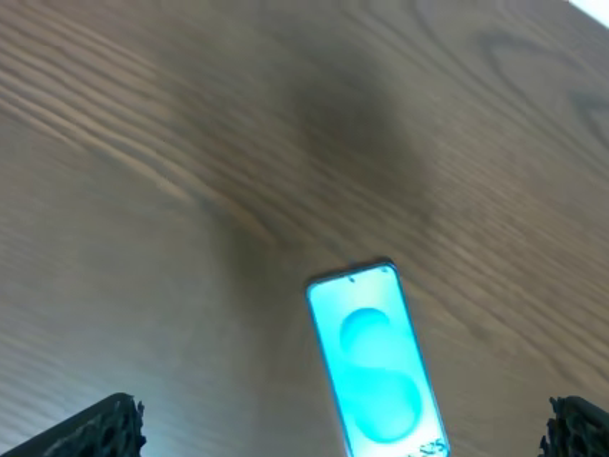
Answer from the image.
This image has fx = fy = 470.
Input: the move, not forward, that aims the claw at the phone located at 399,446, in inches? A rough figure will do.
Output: right 2, then down 7
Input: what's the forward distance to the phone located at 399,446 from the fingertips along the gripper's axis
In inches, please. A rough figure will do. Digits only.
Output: 6
